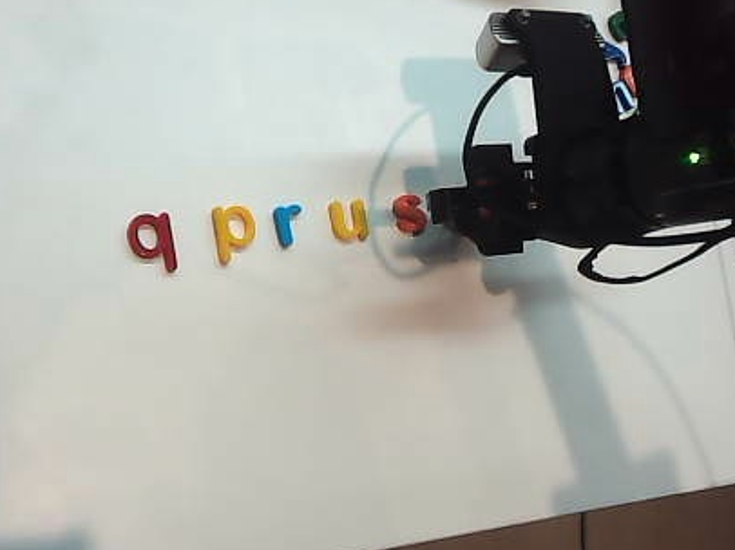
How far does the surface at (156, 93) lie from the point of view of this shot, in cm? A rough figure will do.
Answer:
It's 46 cm away.
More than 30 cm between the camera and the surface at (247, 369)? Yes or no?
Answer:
yes
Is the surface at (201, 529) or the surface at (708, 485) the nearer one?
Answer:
The surface at (201, 529) is closest.
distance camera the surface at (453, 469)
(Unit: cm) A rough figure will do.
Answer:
It's about 49 cm away.
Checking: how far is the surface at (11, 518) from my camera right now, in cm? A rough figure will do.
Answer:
That's 38 cm.
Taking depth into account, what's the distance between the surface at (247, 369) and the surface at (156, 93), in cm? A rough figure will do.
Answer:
Somewhere around 16 cm.
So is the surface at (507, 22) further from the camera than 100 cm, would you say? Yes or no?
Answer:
no
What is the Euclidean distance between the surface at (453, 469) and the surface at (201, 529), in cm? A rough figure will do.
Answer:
Somewhere around 16 cm.
